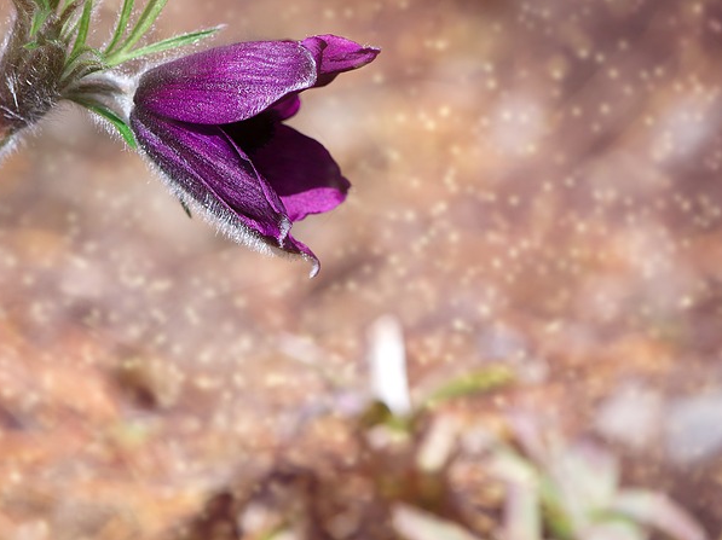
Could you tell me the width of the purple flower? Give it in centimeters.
The real width of the purple flower is roughly 4.0cm.
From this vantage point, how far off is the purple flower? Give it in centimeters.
In this image, the depth of the purple flower is roughly 25.6cm.
